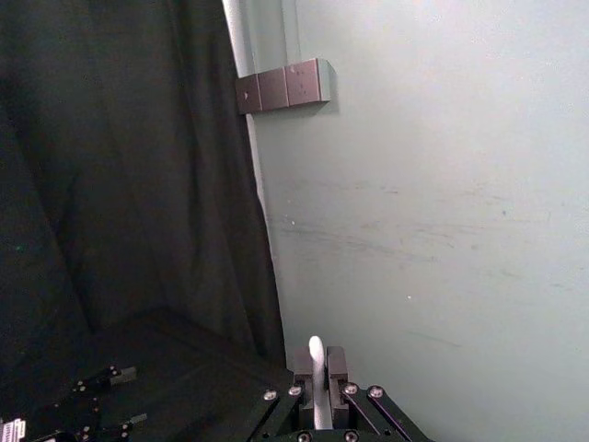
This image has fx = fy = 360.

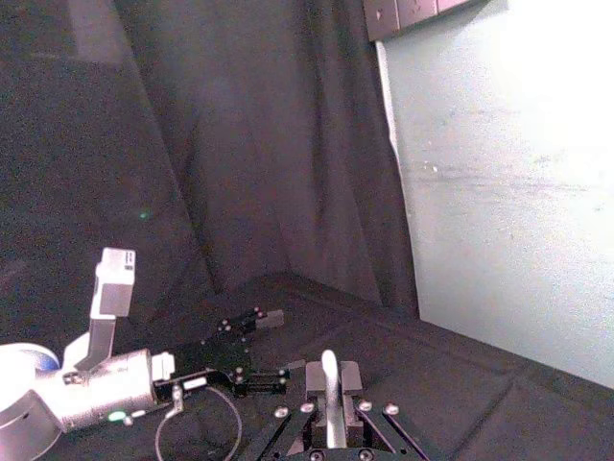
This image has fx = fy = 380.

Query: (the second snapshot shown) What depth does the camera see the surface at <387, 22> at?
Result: 77.1 centimeters
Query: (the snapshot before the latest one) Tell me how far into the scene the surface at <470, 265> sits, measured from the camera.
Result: 69.5 centimeters
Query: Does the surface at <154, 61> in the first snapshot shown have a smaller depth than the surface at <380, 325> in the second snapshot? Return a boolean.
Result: false
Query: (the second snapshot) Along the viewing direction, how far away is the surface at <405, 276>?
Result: 94.9 centimeters
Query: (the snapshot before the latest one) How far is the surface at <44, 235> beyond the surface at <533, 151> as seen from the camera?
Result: 20.2 centimeters
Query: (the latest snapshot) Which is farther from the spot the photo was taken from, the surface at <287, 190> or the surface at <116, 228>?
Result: the surface at <287, 190>
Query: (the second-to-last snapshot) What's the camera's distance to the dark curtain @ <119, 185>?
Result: 86.0 centimeters
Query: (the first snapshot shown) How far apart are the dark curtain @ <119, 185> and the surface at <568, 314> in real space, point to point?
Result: 94.9 centimeters
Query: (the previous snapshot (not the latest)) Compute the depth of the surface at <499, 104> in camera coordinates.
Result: 59.2 centimeters
